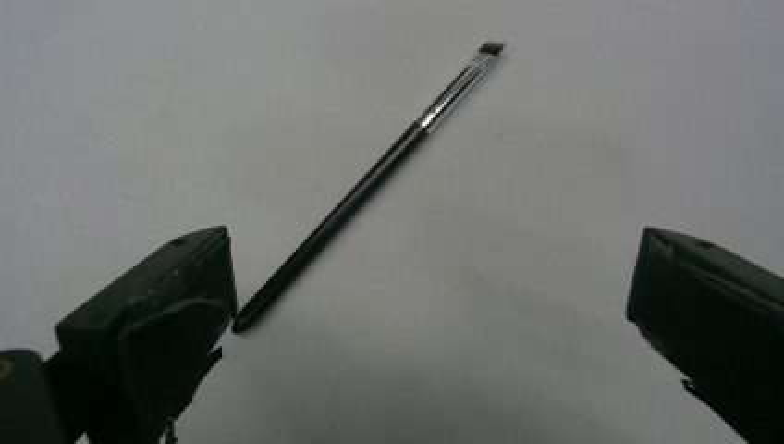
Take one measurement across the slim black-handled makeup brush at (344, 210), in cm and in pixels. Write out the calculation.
Physical size ≈ 15.4 cm
Edges: (234, 332), (498, 43)
Size in the image = √((498 - 234)² + (332 - 43)²) = 391 px
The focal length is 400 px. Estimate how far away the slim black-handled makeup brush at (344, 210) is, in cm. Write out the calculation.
Depth = focal length × physical size / size in the image = 400 × 15.4 / 391 = 15.8 cm
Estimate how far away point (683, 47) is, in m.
0.155
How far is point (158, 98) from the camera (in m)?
0.174
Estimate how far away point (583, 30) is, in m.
0.160
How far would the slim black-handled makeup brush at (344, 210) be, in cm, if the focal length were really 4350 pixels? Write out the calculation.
Depth = focal length × physical size / size in the image = 4350 × 15.4 / 391 = 171.3 cm
